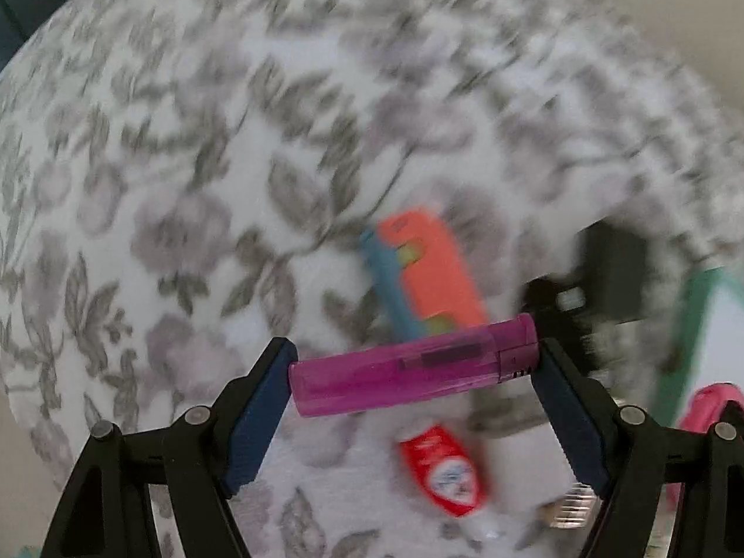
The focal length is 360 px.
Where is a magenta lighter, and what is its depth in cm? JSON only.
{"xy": [479, 357], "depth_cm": 10.6}
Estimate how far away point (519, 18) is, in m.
0.28
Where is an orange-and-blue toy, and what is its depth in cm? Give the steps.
Location: (427, 293)
Opposite edges: (378, 294), (463, 260)
Size in pixels = √((463 - 378)² + (294 - 260)²) = 92 px
Real size ≈ 4.5 cm
Distance = focal length × real size / size in pixels = 360 × 4.5 / 92 = 17.6 cm
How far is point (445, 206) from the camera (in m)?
0.21
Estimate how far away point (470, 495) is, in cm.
14.0
